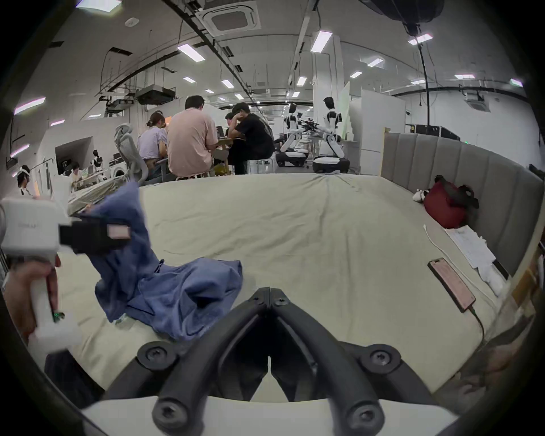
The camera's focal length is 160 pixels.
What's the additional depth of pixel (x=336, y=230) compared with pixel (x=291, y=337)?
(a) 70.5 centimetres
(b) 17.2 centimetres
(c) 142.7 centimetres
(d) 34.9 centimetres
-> d
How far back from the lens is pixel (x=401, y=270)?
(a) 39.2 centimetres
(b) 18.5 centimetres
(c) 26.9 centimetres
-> c
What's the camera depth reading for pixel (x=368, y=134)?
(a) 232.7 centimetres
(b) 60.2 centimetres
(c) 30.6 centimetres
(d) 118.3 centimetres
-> a
